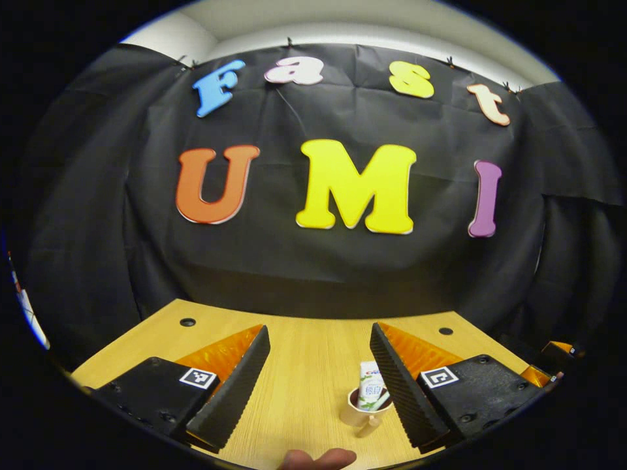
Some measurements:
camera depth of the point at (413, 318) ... 619 millimetres
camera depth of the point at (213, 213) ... 594 millimetres
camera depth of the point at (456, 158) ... 544 millimetres
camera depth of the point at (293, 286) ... 604 millimetres
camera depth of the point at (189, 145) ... 584 millimetres
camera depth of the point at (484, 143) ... 525 millimetres
